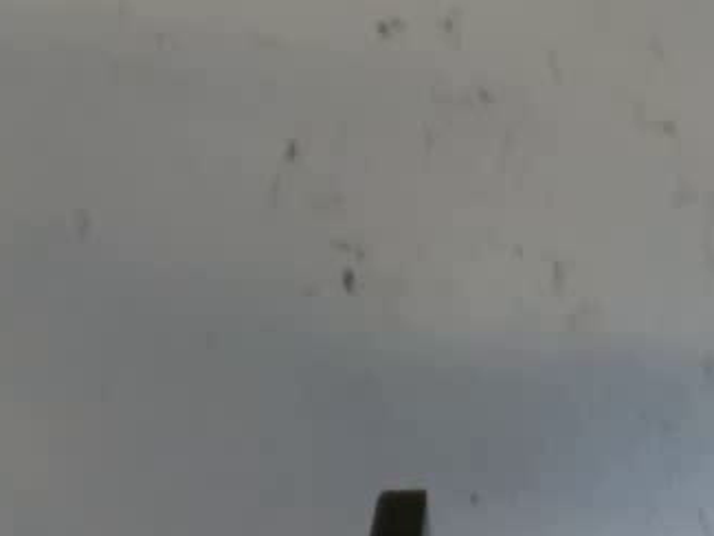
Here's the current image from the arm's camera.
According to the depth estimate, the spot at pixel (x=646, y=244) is 0.310m from the camera.
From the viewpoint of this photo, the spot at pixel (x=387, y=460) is 0.296m away.
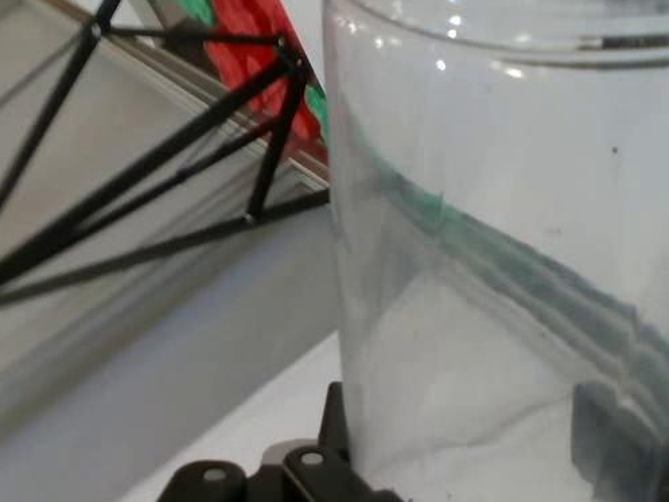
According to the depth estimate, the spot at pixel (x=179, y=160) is 1.169m from the camera.
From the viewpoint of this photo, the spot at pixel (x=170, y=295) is 1.122m away.
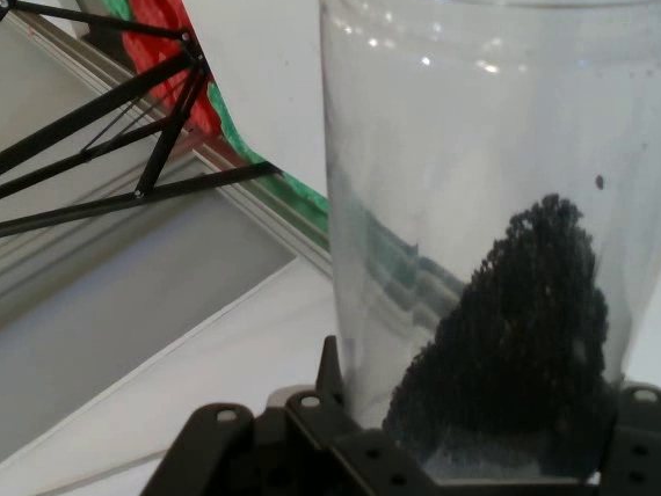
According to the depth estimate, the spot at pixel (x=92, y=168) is 1.131m from the camera.
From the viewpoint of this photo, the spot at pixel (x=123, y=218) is 1.077m away.
